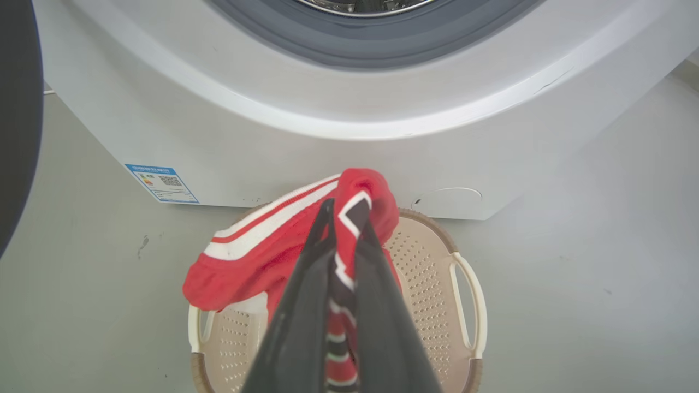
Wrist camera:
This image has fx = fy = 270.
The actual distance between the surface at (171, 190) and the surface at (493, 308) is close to 57.9 cm.
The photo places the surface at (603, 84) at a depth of 24.8 cm.
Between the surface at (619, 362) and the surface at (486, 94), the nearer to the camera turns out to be the surface at (486, 94).
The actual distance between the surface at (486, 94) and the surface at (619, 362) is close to 52.9 cm.
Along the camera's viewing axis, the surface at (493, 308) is 45.8 cm out.
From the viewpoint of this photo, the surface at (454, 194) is 42.6 cm away.
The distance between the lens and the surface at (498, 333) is 43.7 cm.
